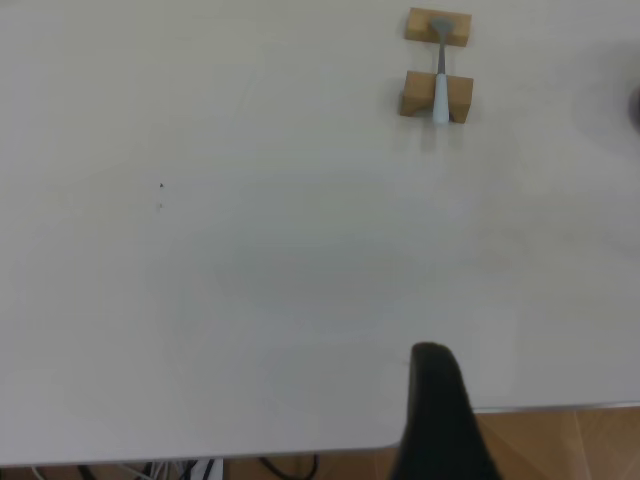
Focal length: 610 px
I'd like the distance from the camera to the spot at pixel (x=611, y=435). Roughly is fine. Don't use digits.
one thousand two hundred thirty-seven millimetres
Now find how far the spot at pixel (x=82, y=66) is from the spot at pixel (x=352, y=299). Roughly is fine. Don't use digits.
three hundred fifty-two millimetres
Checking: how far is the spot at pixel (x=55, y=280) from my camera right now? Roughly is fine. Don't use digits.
five hundred two millimetres
